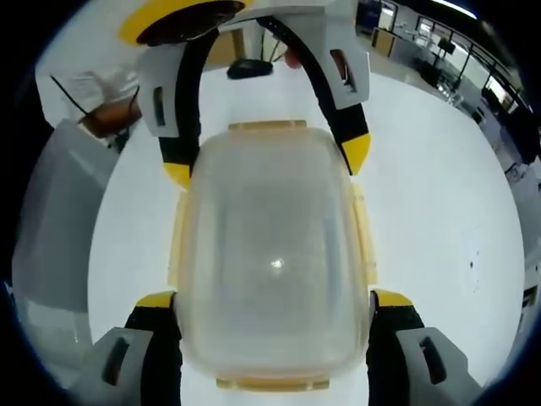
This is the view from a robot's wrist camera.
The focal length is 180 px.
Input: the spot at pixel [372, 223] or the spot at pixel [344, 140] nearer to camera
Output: spot at pixel [344, 140]
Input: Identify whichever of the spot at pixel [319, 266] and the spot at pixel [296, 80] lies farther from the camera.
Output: spot at pixel [296, 80]
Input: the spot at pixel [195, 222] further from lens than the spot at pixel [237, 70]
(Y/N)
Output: N
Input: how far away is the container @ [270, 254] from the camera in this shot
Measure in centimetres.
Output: 16.7
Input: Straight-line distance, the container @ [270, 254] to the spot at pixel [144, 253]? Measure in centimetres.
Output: 14.8
